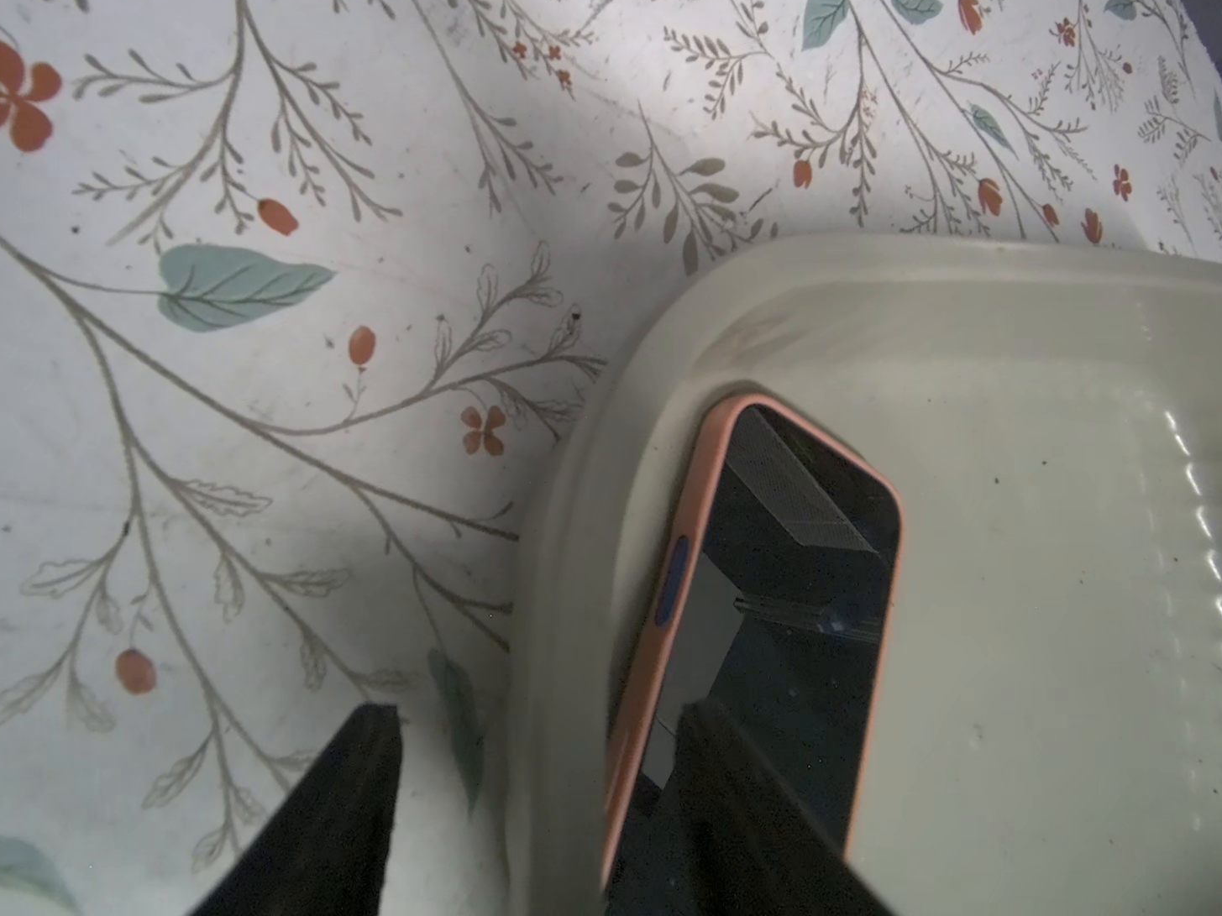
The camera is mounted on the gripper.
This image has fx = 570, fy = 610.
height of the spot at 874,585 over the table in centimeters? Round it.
Its height is 2 centimetres.
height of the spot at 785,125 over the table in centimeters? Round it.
It's 0 centimetres up.
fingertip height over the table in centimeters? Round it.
The tips are 3 centimetres up.
